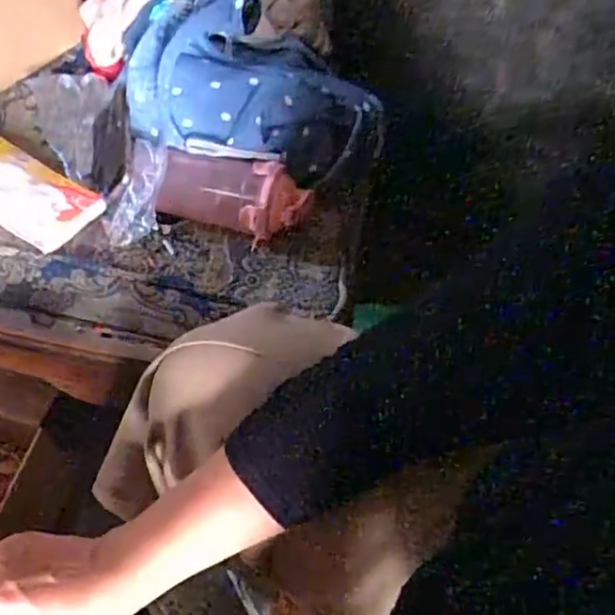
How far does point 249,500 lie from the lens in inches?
15.90

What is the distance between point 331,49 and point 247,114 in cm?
15.6

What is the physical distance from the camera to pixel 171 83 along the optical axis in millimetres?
701

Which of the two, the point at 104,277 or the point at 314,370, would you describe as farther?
the point at 104,277

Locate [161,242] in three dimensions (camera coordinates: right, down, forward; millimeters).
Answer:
(-171, -75, 695)

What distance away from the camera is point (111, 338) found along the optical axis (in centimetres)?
66.9

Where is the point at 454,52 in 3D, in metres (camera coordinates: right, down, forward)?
(0.170, -0.312, 0.818)

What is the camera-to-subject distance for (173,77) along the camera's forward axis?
699mm

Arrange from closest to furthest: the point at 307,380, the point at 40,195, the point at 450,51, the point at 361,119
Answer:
the point at 307,380 → the point at 40,195 → the point at 361,119 → the point at 450,51

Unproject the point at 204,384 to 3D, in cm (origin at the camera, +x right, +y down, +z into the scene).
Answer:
(-8.0, 5.8, 45.9)

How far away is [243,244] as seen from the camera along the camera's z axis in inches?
28.17

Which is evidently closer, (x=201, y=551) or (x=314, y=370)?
(x=201, y=551)

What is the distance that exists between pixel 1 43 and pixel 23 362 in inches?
16.05

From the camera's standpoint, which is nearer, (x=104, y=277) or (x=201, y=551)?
(x=201, y=551)

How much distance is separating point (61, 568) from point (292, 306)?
14.98 inches

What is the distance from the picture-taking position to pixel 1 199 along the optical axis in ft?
2.024

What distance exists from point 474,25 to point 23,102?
572 mm

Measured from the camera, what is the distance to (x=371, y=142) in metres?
0.726

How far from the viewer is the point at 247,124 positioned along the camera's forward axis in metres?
0.700

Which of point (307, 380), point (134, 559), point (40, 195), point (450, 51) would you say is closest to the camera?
point (134, 559)

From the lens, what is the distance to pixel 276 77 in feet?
2.360

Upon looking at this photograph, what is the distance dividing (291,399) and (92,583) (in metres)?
0.188

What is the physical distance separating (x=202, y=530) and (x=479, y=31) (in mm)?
701
